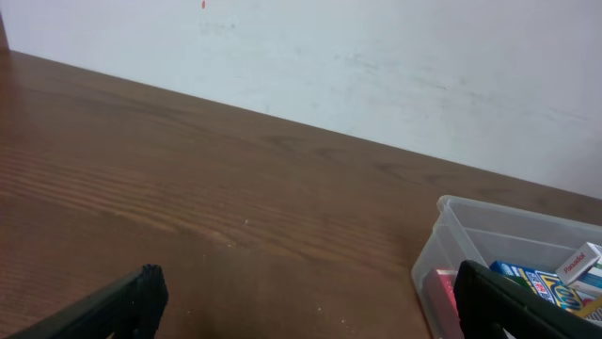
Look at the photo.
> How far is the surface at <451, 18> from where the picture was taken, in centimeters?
50 cm
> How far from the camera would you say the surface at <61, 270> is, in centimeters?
25 cm
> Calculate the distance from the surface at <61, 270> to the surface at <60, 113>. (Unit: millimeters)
294 mm
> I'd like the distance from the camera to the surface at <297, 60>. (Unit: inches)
22 in
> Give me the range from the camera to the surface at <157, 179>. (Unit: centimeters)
37 cm
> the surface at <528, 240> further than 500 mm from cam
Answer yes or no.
no
